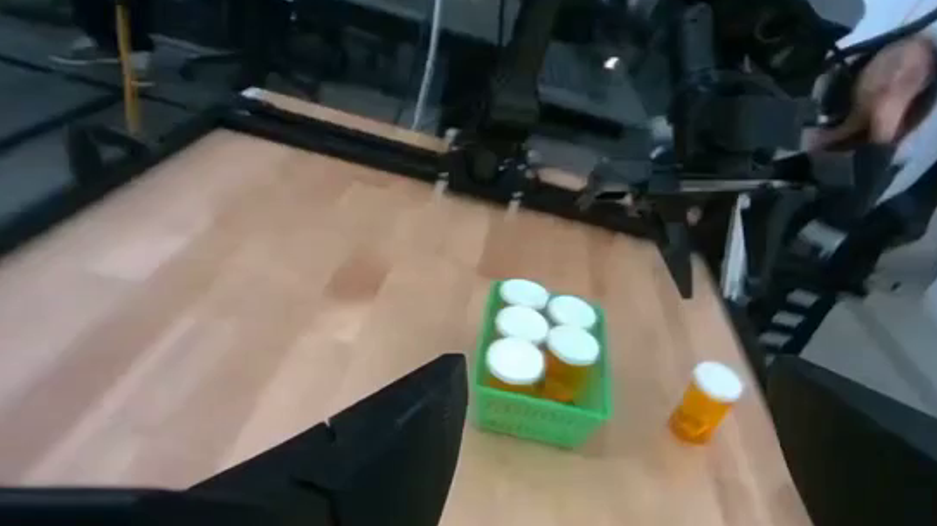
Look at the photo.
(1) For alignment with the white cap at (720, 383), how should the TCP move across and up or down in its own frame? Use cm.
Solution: right by 14.0 centimetres, down by 20.1 centimetres
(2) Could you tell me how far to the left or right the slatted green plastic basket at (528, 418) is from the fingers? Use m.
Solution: left by 0.029 metres
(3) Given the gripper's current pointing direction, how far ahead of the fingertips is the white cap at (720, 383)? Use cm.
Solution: 33.9 centimetres
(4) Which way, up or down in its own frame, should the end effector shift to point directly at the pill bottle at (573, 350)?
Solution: down
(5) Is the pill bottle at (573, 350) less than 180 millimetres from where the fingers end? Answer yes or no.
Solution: no
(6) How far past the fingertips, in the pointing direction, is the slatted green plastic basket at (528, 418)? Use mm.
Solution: 290 millimetres
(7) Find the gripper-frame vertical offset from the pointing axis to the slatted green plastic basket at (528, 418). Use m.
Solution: down by 0.204 metres
